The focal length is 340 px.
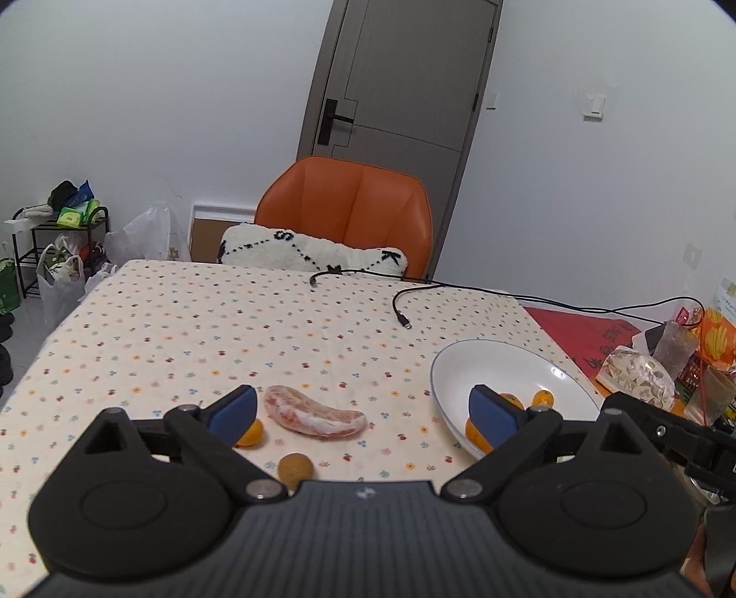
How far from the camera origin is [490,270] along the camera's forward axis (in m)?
1.468

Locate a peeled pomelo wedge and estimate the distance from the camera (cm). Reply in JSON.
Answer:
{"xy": [313, 417], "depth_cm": 25.7}

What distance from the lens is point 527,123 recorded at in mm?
1200

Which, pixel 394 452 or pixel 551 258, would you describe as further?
pixel 551 258

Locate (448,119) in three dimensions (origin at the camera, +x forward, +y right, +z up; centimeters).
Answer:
(155.9, 43.0, 97.8)

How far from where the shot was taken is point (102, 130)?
3.846 feet

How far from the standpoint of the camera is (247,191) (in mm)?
1554

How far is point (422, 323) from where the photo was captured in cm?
47.9

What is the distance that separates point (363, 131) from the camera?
4.985 feet

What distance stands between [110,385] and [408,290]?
451 millimetres

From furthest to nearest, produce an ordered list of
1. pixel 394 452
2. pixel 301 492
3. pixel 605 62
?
pixel 605 62 → pixel 394 452 → pixel 301 492

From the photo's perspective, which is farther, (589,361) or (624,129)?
(624,129)

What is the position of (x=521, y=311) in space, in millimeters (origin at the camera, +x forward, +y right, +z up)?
(597, 292, -7)

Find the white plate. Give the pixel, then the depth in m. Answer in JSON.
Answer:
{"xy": [487, 363], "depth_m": 0.376}

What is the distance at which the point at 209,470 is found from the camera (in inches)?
2.59

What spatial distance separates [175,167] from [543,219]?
166.2 cm

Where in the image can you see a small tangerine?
[250,434]

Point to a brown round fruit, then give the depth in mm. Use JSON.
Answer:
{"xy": [295, 468], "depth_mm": 212}

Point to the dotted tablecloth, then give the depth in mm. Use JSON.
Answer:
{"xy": [229, 322], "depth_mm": 380}

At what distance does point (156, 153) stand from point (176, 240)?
0.471 metres

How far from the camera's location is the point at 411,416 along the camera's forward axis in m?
0.310

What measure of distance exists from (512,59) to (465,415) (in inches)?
68.00
